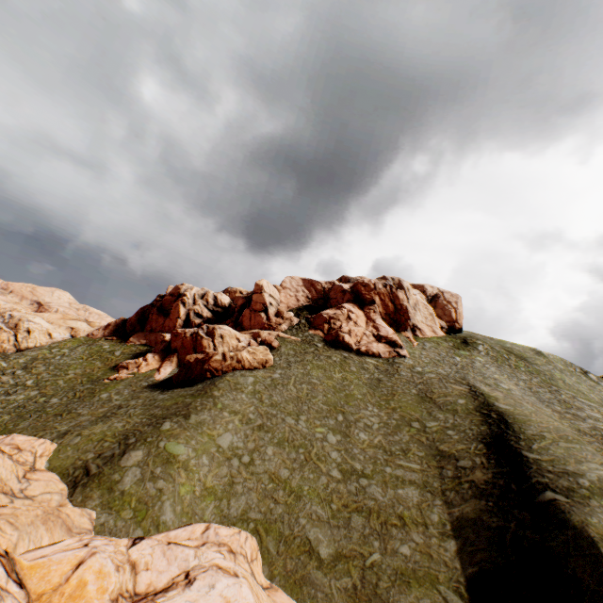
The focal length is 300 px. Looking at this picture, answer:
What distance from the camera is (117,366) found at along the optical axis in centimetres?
4131

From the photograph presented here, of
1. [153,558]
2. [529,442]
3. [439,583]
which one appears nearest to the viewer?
[153,558]

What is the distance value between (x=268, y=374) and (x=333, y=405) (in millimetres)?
8242

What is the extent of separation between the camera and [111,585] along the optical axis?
9.38m

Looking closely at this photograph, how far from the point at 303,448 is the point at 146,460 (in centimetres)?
1145

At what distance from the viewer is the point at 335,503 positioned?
64.6 feet

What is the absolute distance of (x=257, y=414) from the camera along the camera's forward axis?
89.4 ft

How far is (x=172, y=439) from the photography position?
869 inches

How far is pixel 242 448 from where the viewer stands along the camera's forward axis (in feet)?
76.2

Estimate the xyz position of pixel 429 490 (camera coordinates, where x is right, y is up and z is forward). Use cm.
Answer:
(876, -1296, 2069)

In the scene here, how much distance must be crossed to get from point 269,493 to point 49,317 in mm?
55903

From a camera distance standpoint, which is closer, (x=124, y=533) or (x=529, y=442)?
(x=124, y=533)

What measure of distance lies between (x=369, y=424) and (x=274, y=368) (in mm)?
12754

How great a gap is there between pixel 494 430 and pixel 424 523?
11526 mm

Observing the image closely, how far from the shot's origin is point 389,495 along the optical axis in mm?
20312

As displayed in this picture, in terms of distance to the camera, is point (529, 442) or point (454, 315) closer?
point (529, 442)

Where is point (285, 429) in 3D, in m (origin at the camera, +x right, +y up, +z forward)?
(-1.35, -11.06, 26.11)

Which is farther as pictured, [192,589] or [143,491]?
[143,491]

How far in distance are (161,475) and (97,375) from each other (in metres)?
25.7

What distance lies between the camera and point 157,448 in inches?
826

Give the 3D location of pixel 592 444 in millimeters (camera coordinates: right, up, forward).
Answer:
(28048, -13774, 29094)

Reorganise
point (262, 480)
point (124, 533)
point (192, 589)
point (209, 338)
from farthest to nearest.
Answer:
1. point (209, 338)
2. point (262, 480)
3. point (124, 533)
4. point (192, 589)

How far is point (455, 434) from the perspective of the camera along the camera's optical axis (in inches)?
1024
